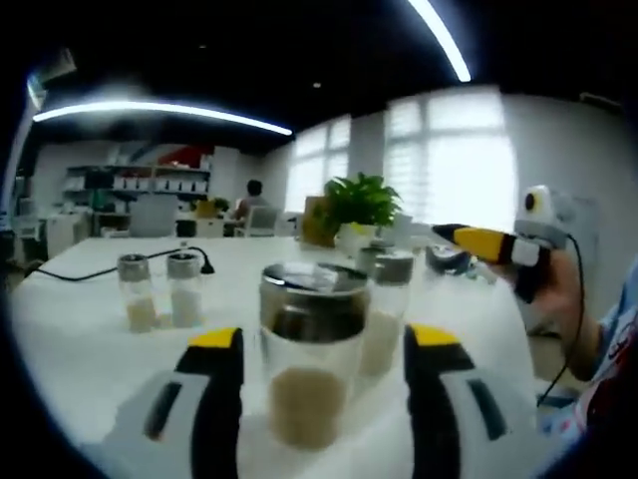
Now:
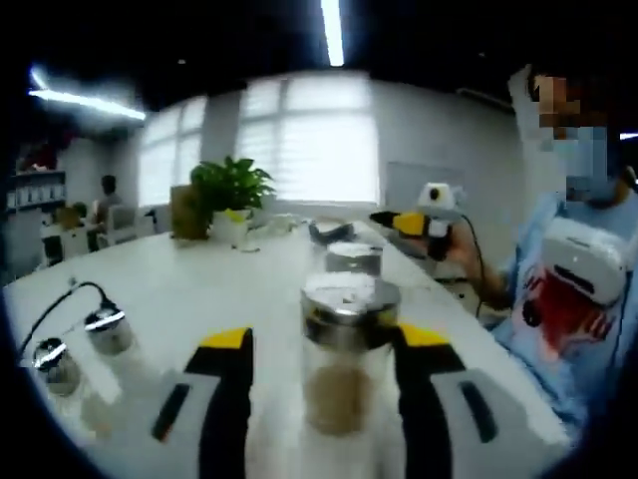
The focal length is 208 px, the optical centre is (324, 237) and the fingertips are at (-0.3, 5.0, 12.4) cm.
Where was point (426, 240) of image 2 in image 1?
[514, 272]
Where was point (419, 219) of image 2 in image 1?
[498, 235]
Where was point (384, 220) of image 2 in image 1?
[447, 233]
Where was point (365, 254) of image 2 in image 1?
[397, 258]
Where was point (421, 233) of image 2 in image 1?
[498, 255]
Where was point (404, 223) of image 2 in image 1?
[475, 240]
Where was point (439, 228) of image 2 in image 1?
[528, 251]
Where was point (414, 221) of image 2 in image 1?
[491, 238]
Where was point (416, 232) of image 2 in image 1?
[494, 254]
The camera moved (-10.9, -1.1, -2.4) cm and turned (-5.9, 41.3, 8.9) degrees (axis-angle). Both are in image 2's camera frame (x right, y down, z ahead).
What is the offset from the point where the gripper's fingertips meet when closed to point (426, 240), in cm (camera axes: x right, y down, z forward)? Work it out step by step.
Same point in image 1: (514, 272)
Lens distortion: too large to triangulate
Depth: about 31.9 cm
Right of the camera: about 17.0 cm
Down from the camera: about 0.7 cm
From the fingertips = (right, down, depth) - fingertips = (17.0, 0.7, 31.9) - (-0.3, 5.0, 12.4) = (17.3, -4.3, 19.5) cm
Between the fingers? no
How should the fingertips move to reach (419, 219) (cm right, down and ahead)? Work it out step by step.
Same point in image 1: (498, 235)
Lens distortion: too large to triangulate
Depth: about 26.7 cm
Right of the camera: about 13.1 cm
Down from the camera: about -2.5 cm
From the fingertips = (right, down, depth) - fingertips = (13.1, -2.5, 26.7) - (-0.3, 5.0, 12.4) = (13.4, -7.5, 14.3) cm
Between the fingers? no
